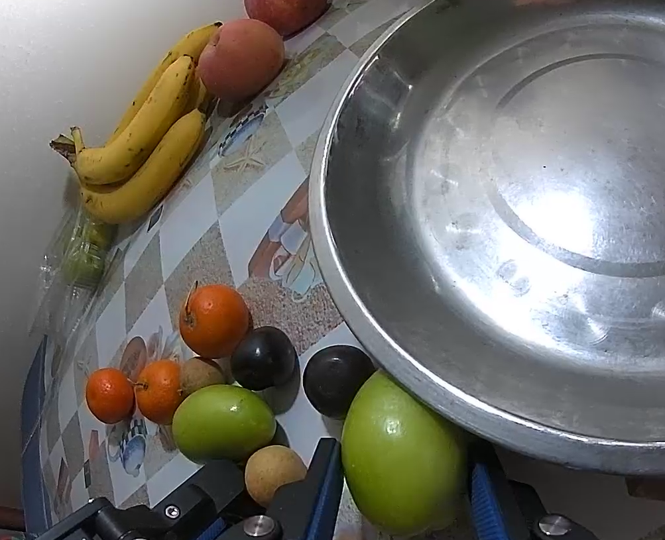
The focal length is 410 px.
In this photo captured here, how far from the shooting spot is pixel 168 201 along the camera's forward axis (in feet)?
1.12

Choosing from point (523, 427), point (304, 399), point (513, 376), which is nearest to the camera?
point (523, 427)

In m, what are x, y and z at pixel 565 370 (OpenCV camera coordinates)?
(0.069, 0.028, 0.105)

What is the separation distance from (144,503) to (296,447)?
154 millimetres

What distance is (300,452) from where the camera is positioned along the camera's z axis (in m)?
0.16

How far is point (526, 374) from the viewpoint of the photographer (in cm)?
10.7

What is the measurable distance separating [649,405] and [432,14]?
197 mm

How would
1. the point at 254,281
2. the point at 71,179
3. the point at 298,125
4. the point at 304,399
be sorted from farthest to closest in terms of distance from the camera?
the point at 71,179 > the point at 298,125 > the point at 254,281 > the point at 304,399

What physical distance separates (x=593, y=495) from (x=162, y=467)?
0.780 ft

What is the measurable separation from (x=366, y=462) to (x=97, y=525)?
0.08m

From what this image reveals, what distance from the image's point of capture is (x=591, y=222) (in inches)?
4.71

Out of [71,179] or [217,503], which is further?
[71,179]

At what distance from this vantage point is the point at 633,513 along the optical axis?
0.08m

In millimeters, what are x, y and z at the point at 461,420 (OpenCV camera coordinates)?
(32, 37, 91)

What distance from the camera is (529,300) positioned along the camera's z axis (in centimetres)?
12.3

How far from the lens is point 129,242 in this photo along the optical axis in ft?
1.27

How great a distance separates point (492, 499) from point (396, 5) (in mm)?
312

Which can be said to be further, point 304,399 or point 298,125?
point 298,125

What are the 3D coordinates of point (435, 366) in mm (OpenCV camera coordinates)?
(27, 26, 104)

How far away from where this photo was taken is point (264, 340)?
0.17 metres

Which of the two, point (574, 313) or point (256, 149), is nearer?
point (574, 313)

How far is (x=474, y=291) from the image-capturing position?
0.14m

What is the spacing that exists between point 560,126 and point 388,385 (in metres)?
0.12
